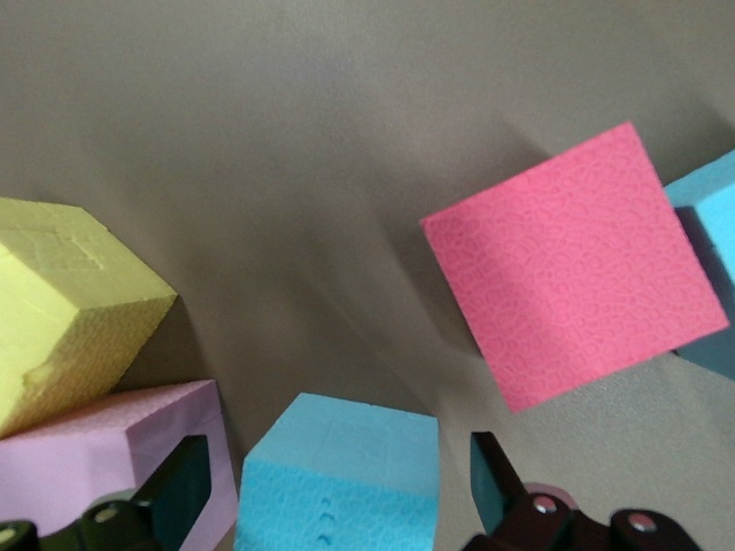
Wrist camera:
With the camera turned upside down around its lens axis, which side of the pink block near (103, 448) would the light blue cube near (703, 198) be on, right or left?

left

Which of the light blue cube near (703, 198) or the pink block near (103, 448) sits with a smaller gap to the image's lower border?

the pink block

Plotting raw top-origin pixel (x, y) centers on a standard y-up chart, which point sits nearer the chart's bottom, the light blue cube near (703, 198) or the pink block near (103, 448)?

the light blue cube

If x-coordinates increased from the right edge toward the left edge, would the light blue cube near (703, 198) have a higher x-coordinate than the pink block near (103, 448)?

no

